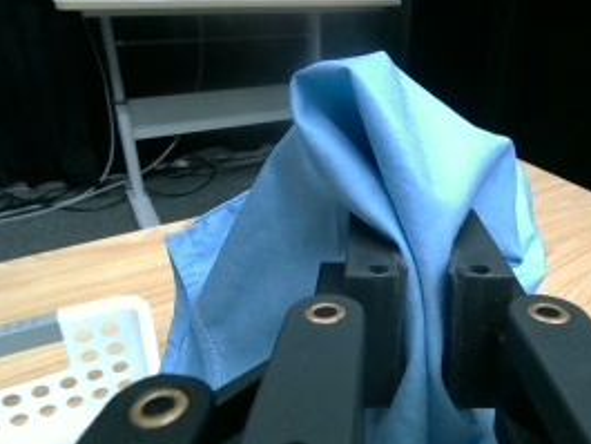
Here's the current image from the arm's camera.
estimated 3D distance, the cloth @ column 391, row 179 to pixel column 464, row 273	0.021 metres
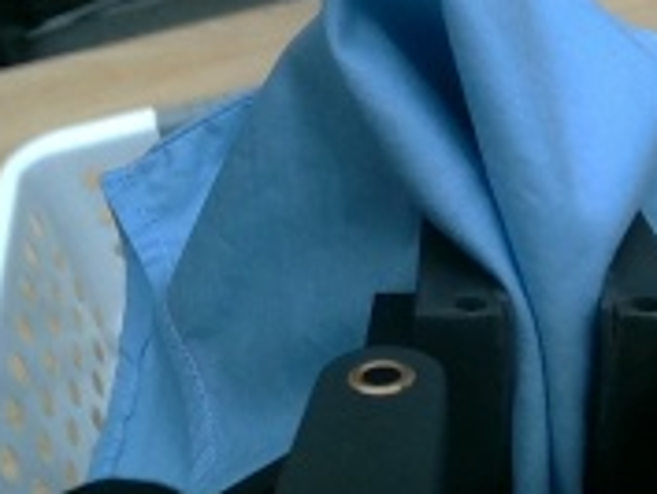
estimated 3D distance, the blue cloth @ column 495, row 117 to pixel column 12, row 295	0.174 metres
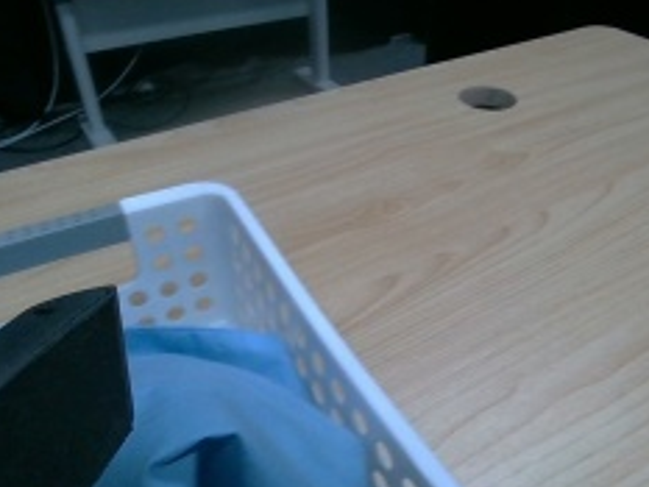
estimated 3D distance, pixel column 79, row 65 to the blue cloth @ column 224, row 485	1.707 metres
